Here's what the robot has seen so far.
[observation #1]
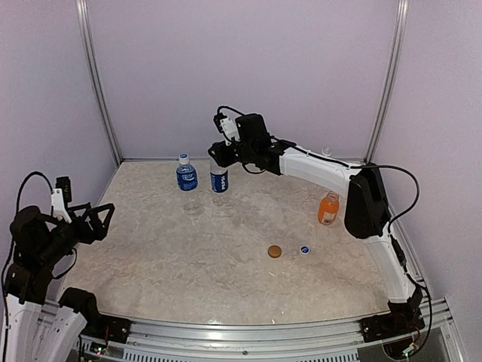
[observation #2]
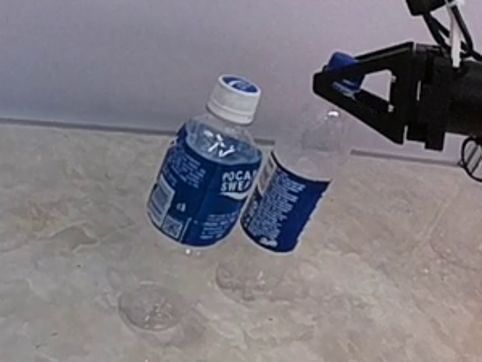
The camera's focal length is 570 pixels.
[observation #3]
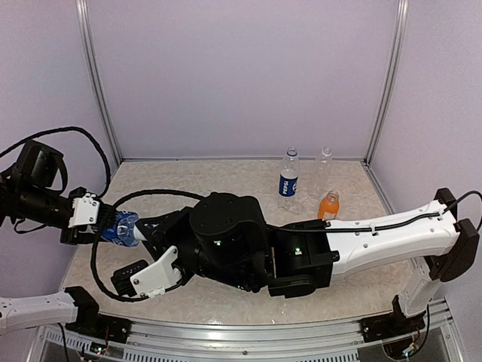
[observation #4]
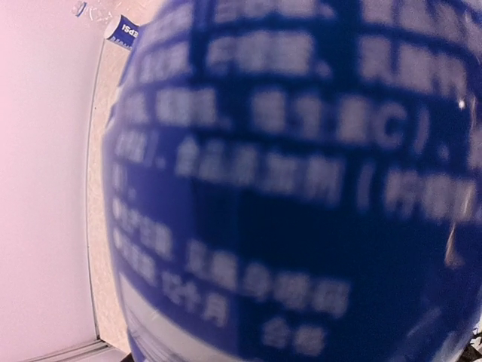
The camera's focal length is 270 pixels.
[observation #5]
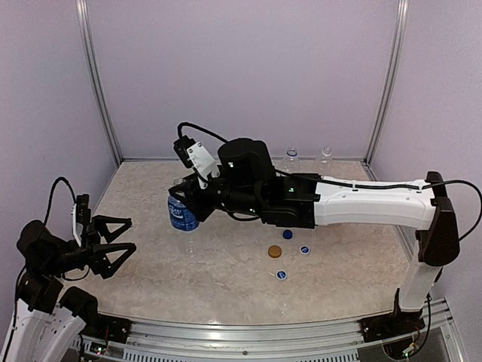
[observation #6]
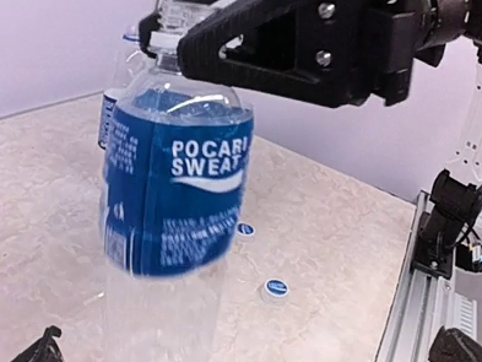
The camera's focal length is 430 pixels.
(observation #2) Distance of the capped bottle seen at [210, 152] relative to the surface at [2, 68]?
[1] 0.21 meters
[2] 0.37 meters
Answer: [2]
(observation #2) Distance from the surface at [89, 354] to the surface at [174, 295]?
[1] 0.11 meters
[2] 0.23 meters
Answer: [1]
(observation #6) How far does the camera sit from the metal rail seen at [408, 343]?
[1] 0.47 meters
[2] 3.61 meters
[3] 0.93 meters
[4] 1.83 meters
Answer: [1]
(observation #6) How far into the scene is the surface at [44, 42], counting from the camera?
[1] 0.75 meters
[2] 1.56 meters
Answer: [1]
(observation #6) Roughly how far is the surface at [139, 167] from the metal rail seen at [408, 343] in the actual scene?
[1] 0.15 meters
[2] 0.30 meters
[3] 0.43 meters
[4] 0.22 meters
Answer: [3]
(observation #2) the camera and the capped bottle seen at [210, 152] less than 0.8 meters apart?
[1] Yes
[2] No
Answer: [1]
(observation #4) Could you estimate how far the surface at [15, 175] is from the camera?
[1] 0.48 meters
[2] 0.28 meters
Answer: [1]
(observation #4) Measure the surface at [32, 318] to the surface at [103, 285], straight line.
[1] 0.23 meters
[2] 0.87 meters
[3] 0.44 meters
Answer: [1]
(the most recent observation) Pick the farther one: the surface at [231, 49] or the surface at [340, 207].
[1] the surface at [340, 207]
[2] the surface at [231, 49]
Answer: [1]
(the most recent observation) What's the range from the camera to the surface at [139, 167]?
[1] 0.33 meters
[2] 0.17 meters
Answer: [2]
